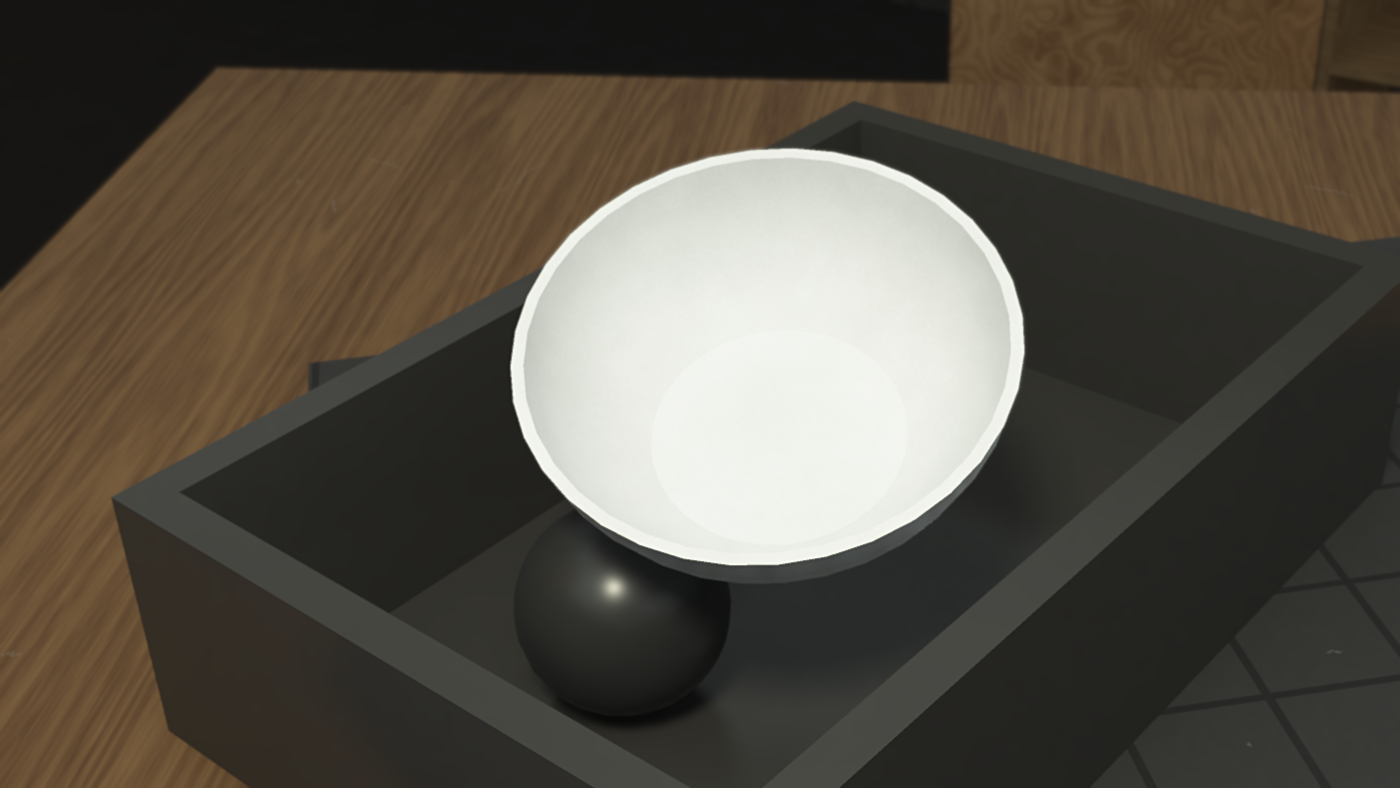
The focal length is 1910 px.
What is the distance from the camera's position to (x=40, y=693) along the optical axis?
1.705ft

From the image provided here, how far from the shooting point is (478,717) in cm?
39.0

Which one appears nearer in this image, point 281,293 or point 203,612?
point 203,612

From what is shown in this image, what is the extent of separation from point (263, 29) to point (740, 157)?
9.326 ft

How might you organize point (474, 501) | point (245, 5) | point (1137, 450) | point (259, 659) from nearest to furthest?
point (259, 659) < point (474, 501) < point (1137, 450) < point (245, 5)

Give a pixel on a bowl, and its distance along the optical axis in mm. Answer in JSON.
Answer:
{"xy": [768, 364], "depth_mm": 506}

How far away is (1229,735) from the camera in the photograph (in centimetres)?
48.6

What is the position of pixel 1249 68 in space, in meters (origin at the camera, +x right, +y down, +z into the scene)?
(0.649, -0.385, 2.254)

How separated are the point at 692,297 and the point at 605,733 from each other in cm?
11.7

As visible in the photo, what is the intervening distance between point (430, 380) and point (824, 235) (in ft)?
0.375

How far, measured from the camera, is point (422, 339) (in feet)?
1.721

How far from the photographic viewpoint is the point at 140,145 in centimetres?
279.4

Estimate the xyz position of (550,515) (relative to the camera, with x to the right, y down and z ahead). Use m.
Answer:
(-0.045, 0.037, 0.576)

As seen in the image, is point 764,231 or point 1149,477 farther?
point 764,231

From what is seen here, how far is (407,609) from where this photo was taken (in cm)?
53.9

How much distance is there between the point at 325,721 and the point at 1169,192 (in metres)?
0.304

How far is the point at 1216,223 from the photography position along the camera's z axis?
56.5 cm

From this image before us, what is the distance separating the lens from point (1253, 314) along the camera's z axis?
1.868 ft
